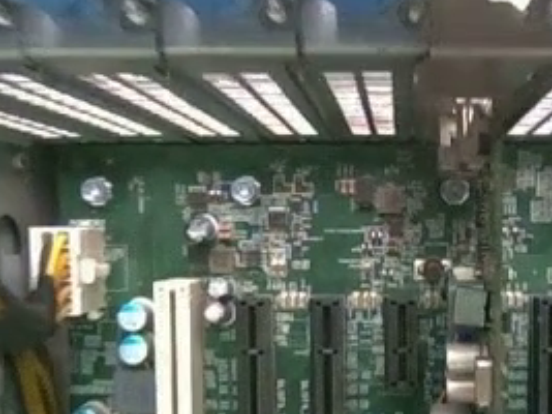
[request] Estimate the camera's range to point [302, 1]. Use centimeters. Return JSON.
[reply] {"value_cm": 12.2}
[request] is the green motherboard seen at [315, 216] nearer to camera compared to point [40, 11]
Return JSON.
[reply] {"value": false}
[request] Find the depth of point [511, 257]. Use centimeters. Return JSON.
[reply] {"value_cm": 22.1}
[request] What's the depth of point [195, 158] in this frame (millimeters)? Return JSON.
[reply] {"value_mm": 236}
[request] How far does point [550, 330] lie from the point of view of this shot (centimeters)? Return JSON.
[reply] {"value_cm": 21.4}
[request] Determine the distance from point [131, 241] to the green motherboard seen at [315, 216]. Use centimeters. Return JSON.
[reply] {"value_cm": 5.2}
